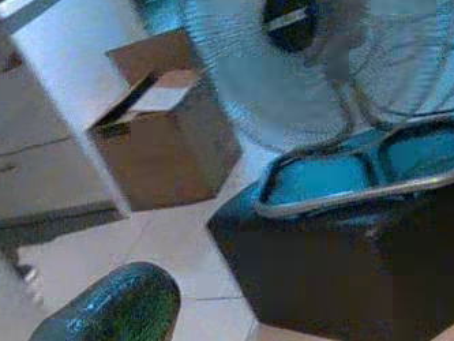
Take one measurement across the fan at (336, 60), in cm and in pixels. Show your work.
Physical span ~ 37.6 cm
Edge pixels: (210, 75), (452, 48)
Span in pixels = sqrt((452 - 210)**2 + (75 - 48)**2) = 244 px
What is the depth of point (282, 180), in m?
1.02
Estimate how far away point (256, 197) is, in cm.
98.9
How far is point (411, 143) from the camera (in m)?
0.97
